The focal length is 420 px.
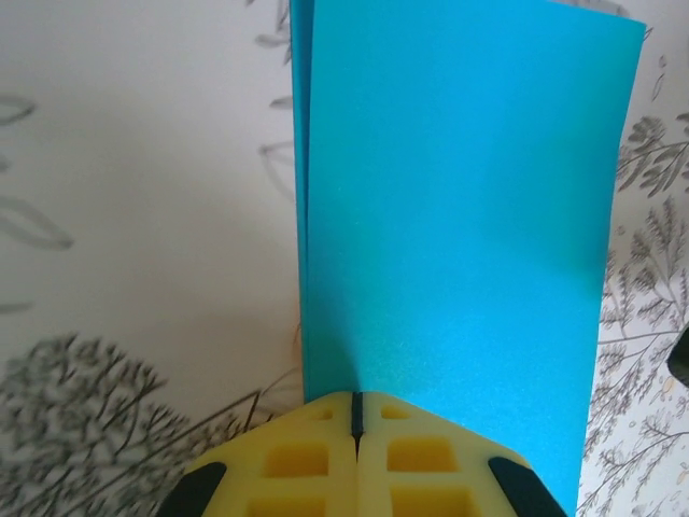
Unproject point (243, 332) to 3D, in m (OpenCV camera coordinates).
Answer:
(-0.019, 0.013, 0.077)

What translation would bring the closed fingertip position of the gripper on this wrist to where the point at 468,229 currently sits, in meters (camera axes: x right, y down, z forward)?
(0.026, -0.041, 0.003)

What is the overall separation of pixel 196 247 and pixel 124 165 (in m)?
0.02

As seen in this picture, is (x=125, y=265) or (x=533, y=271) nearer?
(x=125, y=265)

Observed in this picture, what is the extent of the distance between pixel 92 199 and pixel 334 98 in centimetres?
4.2

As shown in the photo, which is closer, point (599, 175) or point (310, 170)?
point (310, 170)

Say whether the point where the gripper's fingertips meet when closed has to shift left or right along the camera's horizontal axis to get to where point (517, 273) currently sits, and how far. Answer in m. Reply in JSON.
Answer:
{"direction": "right", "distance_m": 0.042}

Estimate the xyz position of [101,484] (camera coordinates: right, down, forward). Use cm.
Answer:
(-4.2, 3.8, 7.1)

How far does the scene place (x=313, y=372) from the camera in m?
0.09

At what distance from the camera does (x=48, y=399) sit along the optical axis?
6.4 centimetres

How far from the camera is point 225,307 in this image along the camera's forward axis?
0.243 ft

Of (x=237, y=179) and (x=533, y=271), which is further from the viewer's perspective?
(x=533, y=271)

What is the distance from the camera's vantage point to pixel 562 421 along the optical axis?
0.14m

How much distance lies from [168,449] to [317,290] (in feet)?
0.13

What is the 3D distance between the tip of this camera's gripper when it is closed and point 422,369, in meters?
0.02

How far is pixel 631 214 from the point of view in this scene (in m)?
0.14

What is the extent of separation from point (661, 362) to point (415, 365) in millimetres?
144

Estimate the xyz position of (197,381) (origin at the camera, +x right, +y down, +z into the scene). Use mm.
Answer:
(-27, 22, 75)

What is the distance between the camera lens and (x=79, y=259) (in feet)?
0.20

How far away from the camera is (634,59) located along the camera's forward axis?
0.11 m

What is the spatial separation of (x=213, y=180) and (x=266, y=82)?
1.8cm

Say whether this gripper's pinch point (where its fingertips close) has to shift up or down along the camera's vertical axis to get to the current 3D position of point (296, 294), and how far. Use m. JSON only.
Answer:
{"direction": "up", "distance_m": 0.028}

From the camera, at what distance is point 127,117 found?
59 millimetres

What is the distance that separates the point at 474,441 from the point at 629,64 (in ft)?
0.35

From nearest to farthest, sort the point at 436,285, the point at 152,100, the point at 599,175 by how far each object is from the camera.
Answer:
the point at 152,100 → the point at 436,285 → the point at 599,175

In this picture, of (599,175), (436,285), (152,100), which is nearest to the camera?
(152,100)

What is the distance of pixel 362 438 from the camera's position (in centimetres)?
6.9
